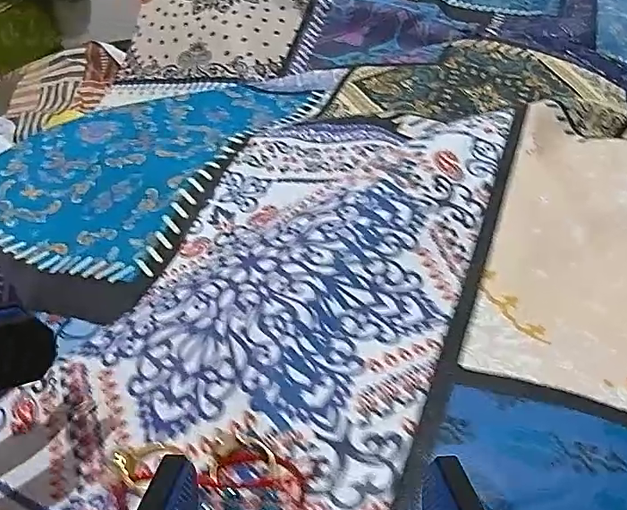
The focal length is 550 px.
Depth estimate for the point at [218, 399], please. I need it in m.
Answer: 0.162 m
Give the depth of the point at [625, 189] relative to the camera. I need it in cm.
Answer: 25.5 cm
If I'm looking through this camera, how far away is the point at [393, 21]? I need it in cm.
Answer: 60.3 cm
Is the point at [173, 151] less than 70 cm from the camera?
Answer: yep
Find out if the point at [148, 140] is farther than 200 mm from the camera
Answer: yep
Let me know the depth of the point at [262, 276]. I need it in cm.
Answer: 19.3 cm
